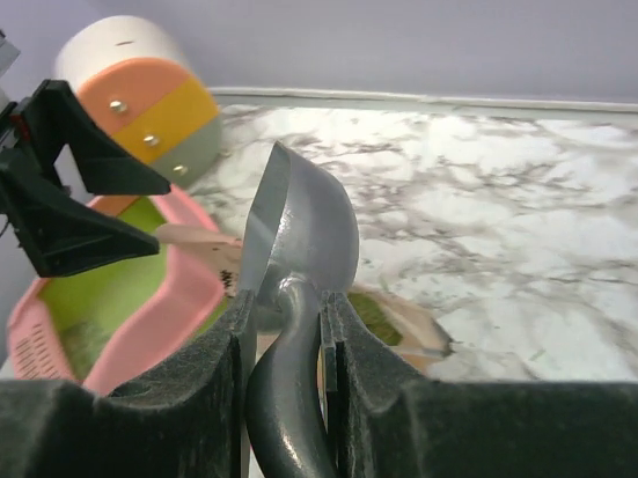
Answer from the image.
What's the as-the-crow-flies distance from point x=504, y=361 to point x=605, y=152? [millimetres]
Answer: 300 millimetres
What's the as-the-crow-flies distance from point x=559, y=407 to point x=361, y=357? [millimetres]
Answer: 58 millimetres
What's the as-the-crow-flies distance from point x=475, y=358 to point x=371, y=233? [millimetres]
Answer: 219 millimetres
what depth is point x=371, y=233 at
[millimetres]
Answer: 646 millimetres
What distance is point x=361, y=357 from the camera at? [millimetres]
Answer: 90 millimetres
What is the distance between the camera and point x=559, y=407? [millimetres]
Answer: 33 millimetres
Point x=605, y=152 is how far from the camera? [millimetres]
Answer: 577 millimetres
